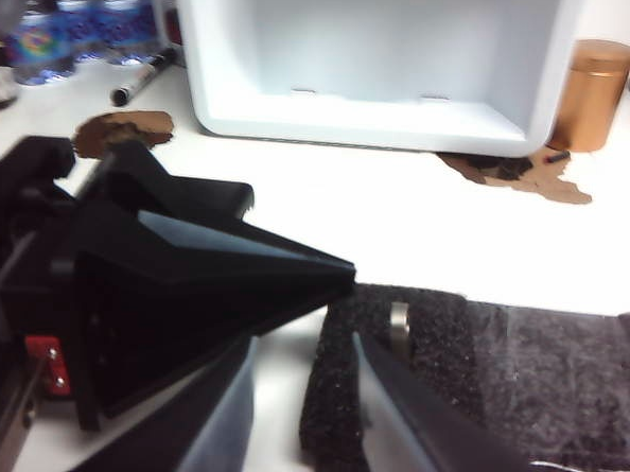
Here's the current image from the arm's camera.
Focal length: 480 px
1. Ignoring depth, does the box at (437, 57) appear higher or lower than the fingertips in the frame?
In the frame, the box at (437, 57) appears higher than the fingertips.
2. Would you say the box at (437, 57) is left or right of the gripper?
The box at (437, 57)? right.
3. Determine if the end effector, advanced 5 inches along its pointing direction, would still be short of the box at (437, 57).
Yes.
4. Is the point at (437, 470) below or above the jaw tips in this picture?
The point at (437, 470) appears below the jaw tips in the picture.
